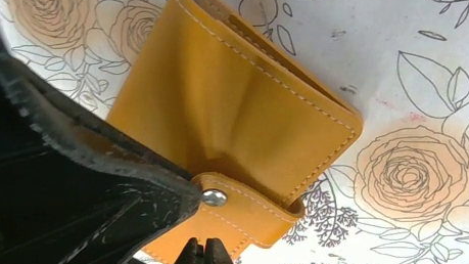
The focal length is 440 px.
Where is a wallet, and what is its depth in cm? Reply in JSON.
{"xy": [220, 102], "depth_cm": 14.0}
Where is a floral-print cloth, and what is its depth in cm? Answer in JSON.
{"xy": [463, 230], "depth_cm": 15.9}
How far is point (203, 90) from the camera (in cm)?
13.9
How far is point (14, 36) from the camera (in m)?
0.179
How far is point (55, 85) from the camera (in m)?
0.185
